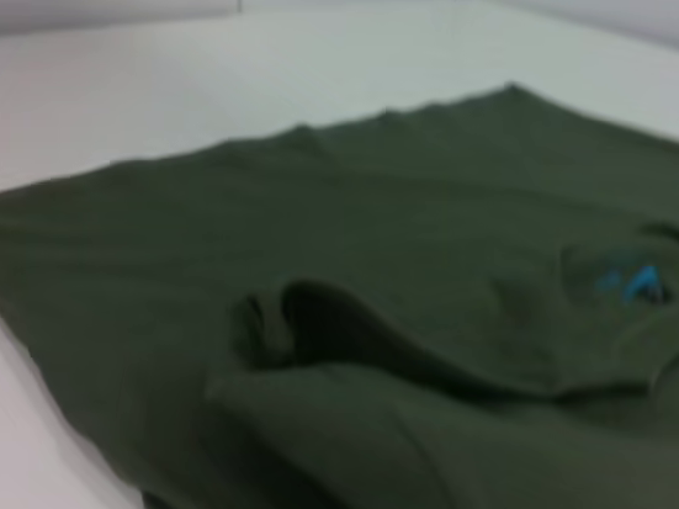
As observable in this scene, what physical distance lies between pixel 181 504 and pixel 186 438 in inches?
1.30

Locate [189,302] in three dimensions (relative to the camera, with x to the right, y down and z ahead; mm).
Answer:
(-73, 24, 367)

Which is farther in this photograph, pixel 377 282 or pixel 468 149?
pixel 468 149

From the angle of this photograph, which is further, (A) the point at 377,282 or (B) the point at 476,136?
(B) the point at 476,136

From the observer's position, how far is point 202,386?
31.1 centimetres

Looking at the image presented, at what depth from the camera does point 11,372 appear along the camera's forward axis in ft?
1.034

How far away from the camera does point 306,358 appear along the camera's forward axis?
333 mm

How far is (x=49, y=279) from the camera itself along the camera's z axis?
0.378 metres

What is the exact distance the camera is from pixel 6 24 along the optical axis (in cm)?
79.1

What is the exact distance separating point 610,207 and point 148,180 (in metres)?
0.300

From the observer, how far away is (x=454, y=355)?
32.5 cm

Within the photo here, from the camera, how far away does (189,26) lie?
2.896 ft

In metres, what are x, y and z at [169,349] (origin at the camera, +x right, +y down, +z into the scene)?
(-0.075, 0.042, 0.331)

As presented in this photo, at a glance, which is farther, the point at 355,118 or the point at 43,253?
the point at 355,118

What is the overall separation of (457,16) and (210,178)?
0.630 meters

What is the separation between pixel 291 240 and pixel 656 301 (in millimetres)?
196

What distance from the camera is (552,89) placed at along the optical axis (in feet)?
2.413
